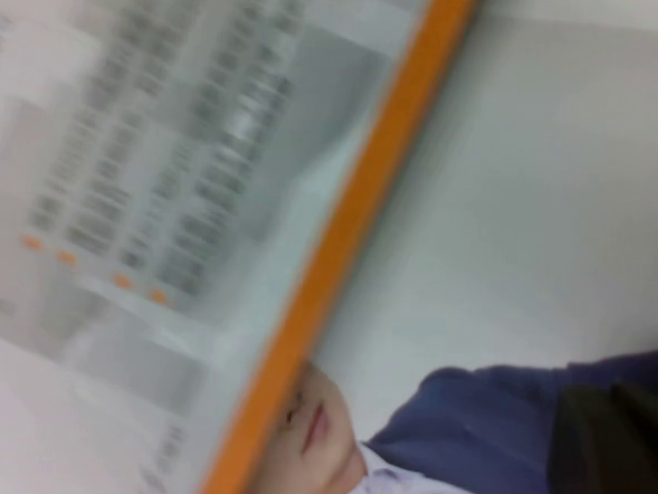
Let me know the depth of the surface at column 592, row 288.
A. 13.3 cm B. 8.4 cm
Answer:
A. 13.3 cm
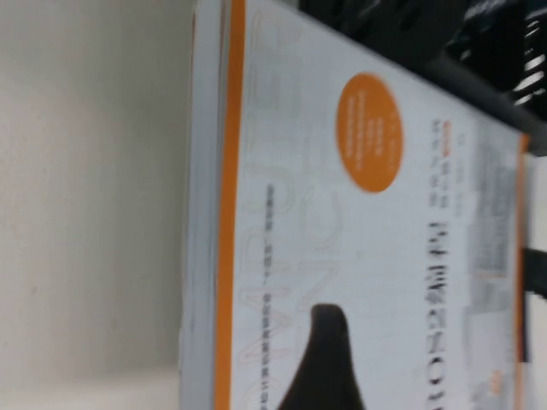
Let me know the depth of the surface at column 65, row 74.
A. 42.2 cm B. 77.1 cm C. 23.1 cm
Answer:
C. 23.1 cm
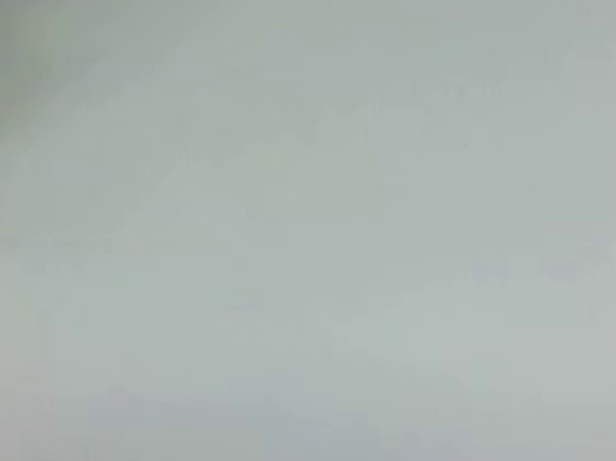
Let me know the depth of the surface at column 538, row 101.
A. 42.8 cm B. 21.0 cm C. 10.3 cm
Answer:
A. 42.8 cm
